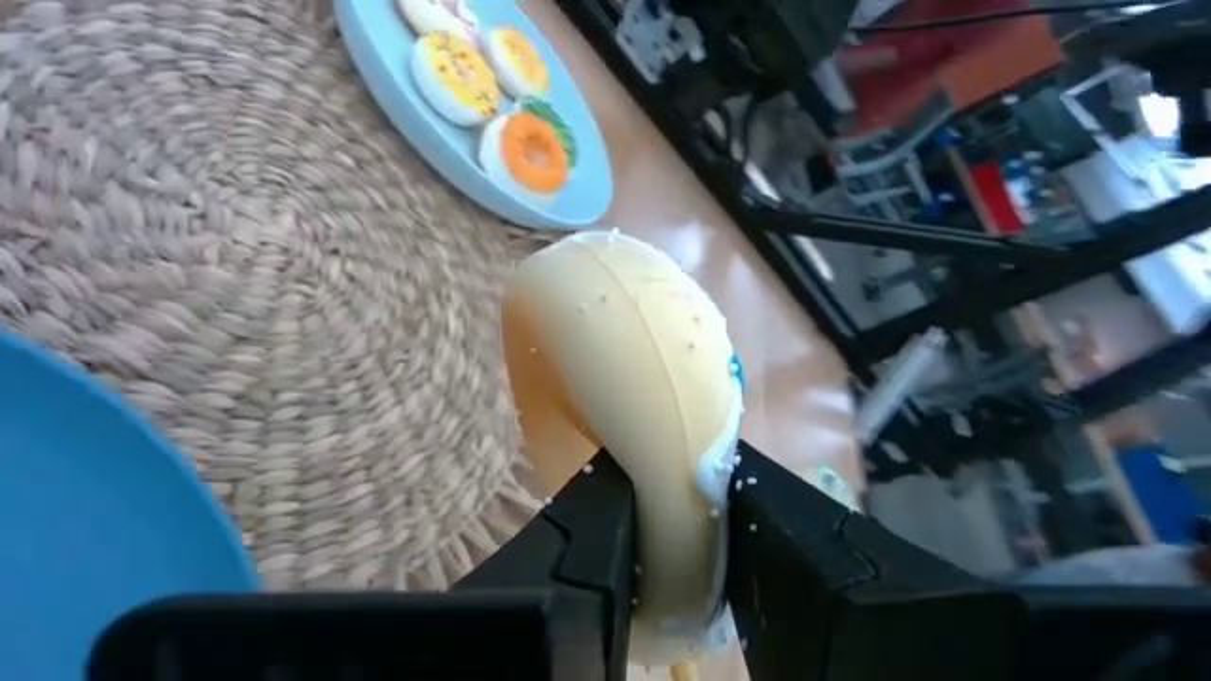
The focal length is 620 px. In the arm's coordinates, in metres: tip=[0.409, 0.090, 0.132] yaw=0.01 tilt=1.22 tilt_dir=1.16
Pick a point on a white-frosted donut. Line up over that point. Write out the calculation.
White-frosted donut: at (634, 379)
Going straight down, the gripper lands at: (319, 601)
Gap right in the image ≈ -0.025 m, after correcting for the viewing angle (in raw pixels, the point is right of the landing spot)
Gap up in the image ≈ -0.004 m
Image right, in the arm's axes = (cos(yaw), sin(yaw)) = (cos(0.01), sin(0.01)) = (1.000, 0.010)
Image up, in the arm's axes = (-sin(yaw), cos(yaw)) = (-0.010, 1.000)
Move = gap right * image right + gap up * image up = -0.025 * (1.000, 0.010) + (-0.004) * (-0.010, 1.000) = (-0.025, -0.004) m
Target = tip + move = (0.409, 0.090) + (-0.025, -0.004) = (0.384, 0.086) m
Length of the move = sqrt((-0.025)^2 + (-0.004)^2) = 0.025 m
Lined up to begin with (within 0.02 m)? 0.025 >= 0.02, so no
